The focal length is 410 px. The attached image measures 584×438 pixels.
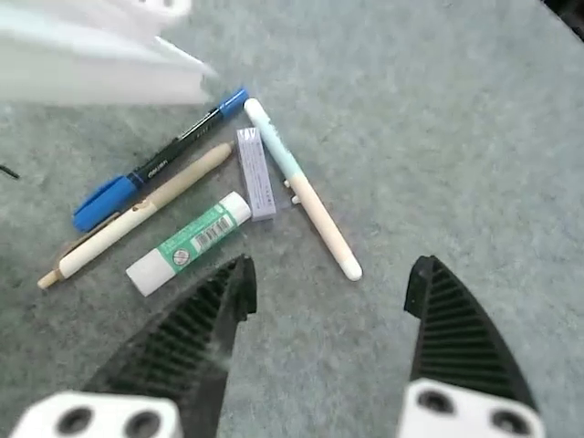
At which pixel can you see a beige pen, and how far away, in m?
(108, 236), 0.246 m

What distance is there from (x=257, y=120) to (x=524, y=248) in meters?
0.22

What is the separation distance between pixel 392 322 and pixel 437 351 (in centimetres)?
19.9

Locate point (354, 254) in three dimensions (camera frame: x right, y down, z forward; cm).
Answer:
(4.6, 2.6, 28.4)

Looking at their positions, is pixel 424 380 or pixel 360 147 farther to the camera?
pixel 360 147

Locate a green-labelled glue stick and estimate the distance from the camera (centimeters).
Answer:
(187, 245), 24.9 centimeters

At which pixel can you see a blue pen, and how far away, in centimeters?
(151, 174), 26.4 centimeters

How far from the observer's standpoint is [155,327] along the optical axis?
10.0 cm

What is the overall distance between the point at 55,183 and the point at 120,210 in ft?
0.14

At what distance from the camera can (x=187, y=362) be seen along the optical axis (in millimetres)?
91

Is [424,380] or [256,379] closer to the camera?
[424,380]

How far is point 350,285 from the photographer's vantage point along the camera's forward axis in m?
0.28

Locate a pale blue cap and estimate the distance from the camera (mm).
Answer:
[275, 141], 280 mm

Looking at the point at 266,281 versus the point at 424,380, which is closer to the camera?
the point at 424,380

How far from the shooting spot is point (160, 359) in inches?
3.56

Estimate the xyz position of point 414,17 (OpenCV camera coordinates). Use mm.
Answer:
(106, -164, 346)

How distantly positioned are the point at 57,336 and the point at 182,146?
134 mm

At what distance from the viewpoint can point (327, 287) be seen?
10.82 inches

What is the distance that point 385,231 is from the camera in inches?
11.54

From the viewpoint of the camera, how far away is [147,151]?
270mm

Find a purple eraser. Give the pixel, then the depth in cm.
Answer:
[256,174], 27.1 cm

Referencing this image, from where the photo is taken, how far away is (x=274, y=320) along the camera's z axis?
10.35 inches
